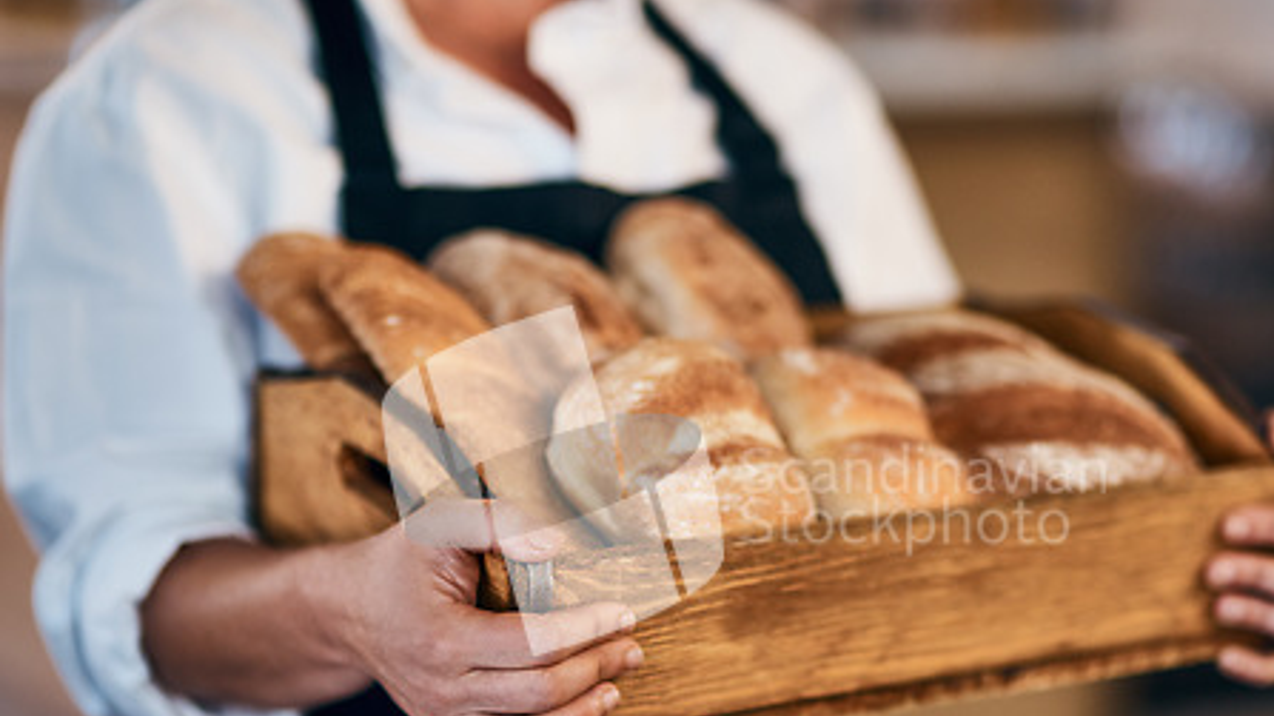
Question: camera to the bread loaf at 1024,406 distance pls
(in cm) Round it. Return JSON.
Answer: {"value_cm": 83}

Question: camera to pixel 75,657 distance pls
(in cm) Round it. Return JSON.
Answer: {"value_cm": 83}

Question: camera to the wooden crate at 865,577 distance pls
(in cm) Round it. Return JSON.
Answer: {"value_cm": 74}

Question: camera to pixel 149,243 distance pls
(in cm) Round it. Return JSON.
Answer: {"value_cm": 85}

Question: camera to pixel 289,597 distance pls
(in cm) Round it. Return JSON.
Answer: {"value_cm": 75}

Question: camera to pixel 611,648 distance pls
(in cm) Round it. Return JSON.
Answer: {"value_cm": 69}

